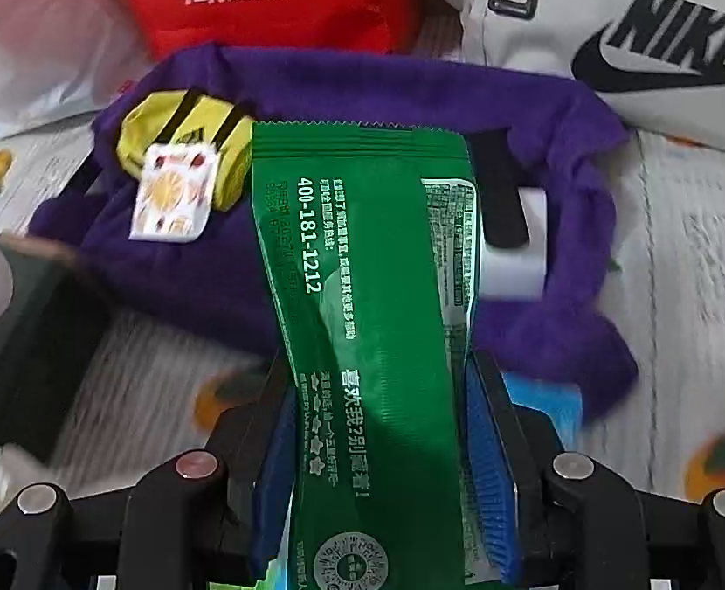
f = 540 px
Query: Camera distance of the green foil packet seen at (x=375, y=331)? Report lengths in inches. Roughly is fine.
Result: About 4 inches
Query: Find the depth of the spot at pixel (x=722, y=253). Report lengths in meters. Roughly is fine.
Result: About 0.26 meters
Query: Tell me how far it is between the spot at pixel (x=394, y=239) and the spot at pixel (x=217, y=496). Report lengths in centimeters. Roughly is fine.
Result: About 6 centimeters
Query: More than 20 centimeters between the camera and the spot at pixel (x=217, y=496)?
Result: No
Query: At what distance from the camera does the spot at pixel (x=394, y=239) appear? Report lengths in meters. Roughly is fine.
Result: About 0.11 meters
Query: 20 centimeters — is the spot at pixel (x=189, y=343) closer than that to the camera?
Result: No
